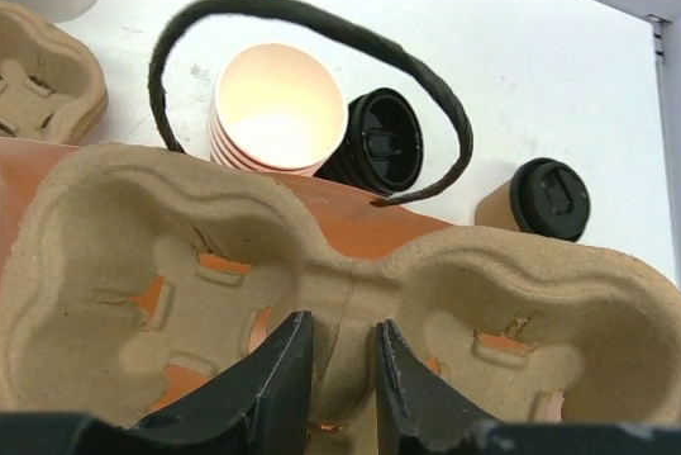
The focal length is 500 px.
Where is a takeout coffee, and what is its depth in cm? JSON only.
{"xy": [546, 198], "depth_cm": 45.0}
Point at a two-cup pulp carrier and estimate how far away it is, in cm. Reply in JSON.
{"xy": [565, 318], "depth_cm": 15.0}
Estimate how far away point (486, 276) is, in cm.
14.6
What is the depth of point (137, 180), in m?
0.149
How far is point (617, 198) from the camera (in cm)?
63.7
